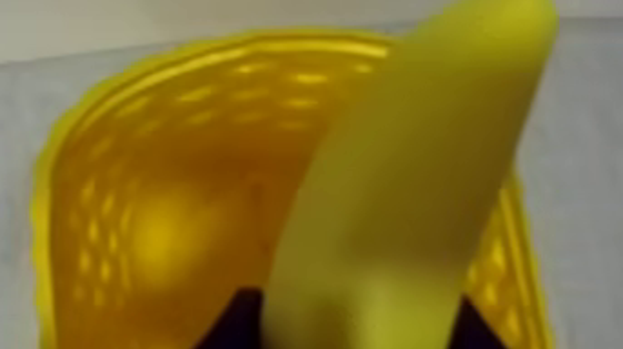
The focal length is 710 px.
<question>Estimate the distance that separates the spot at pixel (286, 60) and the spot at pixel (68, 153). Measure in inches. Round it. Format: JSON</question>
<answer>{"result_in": 4}</answer>
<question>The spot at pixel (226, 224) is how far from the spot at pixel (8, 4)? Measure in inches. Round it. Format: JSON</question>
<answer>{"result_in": 6}</answer>
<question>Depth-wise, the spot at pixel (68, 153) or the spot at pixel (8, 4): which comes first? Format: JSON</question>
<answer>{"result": "spot at pixel (68, 153)"}</answer>
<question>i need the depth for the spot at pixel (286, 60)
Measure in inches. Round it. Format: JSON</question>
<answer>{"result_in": 11}</answer>
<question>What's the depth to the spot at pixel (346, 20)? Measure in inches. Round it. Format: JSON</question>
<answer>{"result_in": 15}</answer>
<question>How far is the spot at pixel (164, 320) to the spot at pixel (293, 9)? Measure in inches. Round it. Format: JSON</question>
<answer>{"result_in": 7}</answer>
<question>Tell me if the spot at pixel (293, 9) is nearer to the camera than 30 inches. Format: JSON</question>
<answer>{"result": true}</answer>
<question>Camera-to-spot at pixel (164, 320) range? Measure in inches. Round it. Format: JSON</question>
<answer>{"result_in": 13}</answer>
